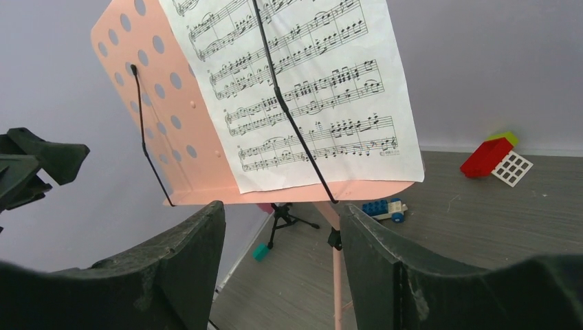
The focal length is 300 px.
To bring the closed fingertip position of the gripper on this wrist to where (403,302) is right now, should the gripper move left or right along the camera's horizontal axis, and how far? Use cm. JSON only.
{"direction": "right", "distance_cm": 3.0}

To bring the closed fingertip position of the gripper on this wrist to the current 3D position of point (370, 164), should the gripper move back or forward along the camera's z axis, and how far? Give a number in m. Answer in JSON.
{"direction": "forward", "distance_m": 0.087}

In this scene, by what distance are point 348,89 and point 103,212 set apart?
2.560ft

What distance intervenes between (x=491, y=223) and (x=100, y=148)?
933mm

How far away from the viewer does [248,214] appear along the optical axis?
3.466 ft

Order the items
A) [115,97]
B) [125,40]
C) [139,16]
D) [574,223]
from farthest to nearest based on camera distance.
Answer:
[115,97]
[574,223]
[125,40]
[139,16]

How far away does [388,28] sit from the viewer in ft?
0.610

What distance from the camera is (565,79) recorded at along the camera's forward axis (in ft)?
1.793

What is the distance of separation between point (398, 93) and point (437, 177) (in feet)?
2.173

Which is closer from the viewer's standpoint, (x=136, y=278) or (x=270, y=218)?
(x=136, y=278)

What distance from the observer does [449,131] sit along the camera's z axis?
2.575 feet

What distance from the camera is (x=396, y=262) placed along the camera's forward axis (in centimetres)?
7.3

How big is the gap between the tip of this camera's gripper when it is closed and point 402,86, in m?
0.116

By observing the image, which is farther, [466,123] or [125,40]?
[466,123]

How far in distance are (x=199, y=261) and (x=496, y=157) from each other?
2.511 feet

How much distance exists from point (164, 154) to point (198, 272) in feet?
1.237

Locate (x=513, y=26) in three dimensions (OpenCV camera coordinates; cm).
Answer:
(40.7, -25.7, 53.1)

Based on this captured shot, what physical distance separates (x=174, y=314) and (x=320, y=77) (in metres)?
0.197

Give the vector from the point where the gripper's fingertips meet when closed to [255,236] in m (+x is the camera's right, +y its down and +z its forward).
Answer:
(-0.109, 0.216, 0.881)

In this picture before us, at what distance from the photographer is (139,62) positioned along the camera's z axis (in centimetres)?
37.0

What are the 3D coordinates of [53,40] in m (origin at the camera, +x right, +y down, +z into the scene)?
(-0.533, -0.291, 0.670)

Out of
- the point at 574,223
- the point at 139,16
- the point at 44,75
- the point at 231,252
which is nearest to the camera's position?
the point at 139,16

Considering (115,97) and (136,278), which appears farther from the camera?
(115,97)

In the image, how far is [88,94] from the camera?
28.42 inches

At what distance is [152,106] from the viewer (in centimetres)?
39.8

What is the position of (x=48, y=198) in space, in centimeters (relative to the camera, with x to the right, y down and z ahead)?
(-56.4, 7.0, 69.2)

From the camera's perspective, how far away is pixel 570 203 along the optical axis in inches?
22.31
